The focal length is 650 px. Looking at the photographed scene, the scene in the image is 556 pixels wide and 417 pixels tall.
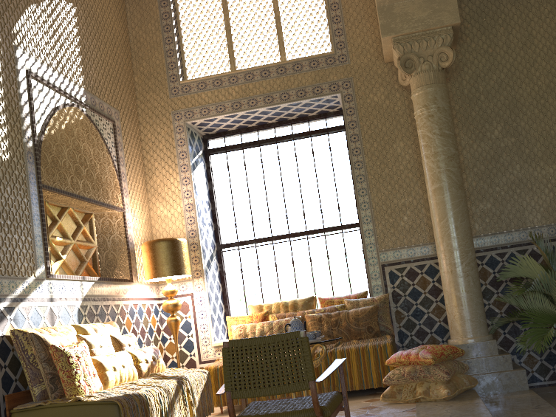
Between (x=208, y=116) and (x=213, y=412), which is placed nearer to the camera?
(x=213, y=412)

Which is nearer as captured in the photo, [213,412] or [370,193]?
[213,412]

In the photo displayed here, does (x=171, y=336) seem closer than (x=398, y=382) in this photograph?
No

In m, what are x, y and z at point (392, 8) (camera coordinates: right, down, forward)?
(1.78, -3.09, 10.22)

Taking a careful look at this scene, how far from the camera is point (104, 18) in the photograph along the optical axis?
11359mm

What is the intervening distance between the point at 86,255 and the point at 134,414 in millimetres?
3638

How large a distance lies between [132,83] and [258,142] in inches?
98.1

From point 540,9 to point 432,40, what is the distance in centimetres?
226

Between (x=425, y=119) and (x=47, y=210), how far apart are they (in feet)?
18.6

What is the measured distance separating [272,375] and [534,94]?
8.09 meters

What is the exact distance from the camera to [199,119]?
11840 millimetres

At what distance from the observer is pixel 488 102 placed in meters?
10.8

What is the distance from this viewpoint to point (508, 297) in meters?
9.70

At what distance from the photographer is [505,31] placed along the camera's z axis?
10.9 metres

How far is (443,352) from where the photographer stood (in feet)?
27.2

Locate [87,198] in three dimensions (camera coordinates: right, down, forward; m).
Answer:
(-2.71, -0.13, 9.53)

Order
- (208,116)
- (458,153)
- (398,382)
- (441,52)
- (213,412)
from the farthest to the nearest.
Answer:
(208,116) → (458,153) → (441,52) → (213,412) → (398,382)

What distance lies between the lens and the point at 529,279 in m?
9.64

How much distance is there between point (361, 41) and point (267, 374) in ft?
26.5

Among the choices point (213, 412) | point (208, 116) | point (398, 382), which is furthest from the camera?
point (208, 116)

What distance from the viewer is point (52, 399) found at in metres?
6.92

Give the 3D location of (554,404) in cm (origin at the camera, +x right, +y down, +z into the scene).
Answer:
(372, 264, 848)

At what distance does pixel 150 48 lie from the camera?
12.2 m
